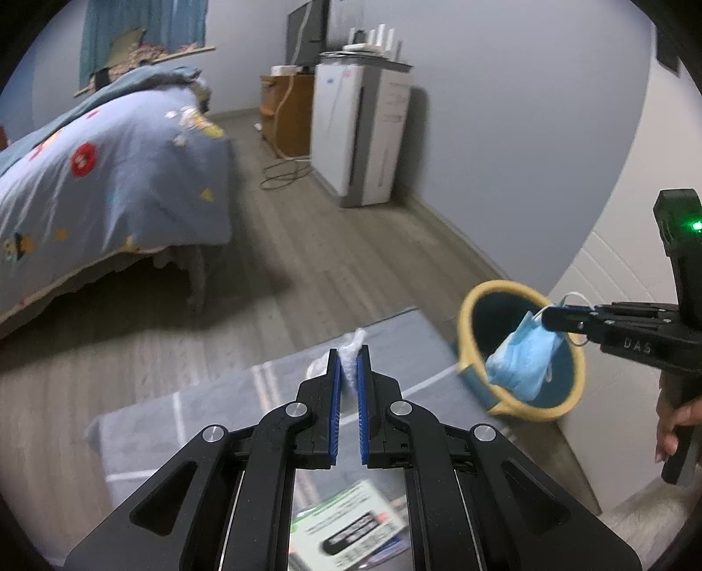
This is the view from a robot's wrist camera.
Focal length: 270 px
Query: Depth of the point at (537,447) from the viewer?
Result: 0.45 m.
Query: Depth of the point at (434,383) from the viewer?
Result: 0.33 m.
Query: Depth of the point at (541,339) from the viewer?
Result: 0.18 m.
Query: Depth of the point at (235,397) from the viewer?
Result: 0.29 m.
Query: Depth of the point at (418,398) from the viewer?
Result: 0.31 m.
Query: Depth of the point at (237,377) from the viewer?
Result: 0.30 m.
